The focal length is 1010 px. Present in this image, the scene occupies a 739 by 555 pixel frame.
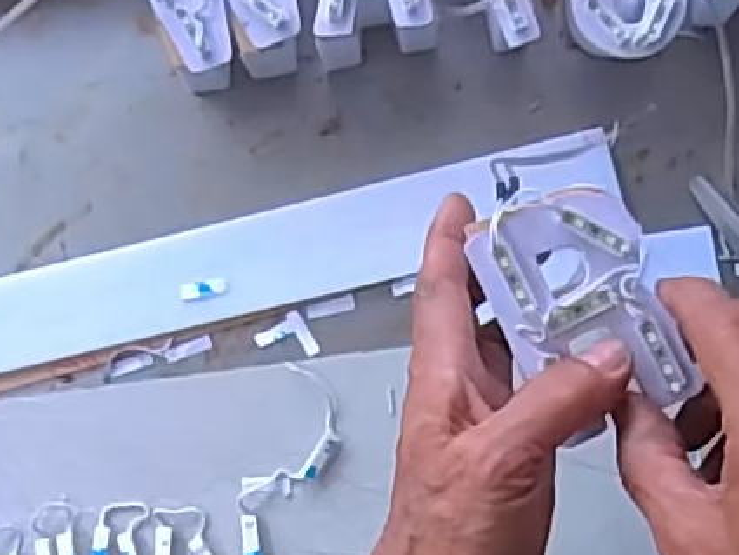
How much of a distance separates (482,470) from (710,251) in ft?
0.807

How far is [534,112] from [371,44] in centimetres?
9.5

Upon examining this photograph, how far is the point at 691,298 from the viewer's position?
1.104 feet

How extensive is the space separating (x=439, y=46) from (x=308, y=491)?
9.52 inches

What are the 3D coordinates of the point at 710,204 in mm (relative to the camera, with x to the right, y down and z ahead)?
(172, -36, 518)

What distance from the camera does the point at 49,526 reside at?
0.508 meters

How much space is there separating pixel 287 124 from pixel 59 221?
0.435 ft

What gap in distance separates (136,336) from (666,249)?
10.82 inches

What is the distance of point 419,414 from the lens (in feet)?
1.144

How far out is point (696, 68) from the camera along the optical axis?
0.537 metres

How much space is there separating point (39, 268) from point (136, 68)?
11.9 centimetres

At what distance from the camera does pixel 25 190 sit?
54.6 cm

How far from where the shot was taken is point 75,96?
549mm

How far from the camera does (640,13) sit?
0.500m

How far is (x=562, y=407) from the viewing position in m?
0.330

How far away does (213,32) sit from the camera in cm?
50.4

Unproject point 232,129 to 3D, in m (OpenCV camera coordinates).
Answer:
(-0.073, -0.078, 0.543)

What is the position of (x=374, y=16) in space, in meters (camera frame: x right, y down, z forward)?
(0.002, -0.129, 0.510)
